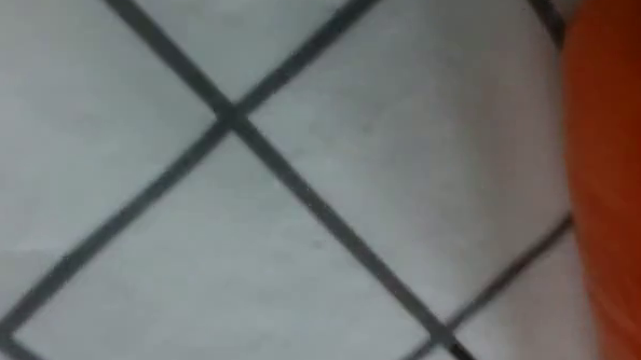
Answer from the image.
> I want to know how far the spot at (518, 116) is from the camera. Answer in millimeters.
approximately 142 mm
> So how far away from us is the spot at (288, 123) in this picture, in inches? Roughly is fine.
approximately 5 in
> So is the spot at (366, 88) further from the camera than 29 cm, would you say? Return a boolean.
false
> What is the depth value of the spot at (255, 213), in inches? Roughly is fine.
approximately 5 in
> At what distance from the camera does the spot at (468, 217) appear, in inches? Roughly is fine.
approximately 6 in
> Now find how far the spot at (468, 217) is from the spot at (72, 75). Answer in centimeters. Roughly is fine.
approximately 6 cm
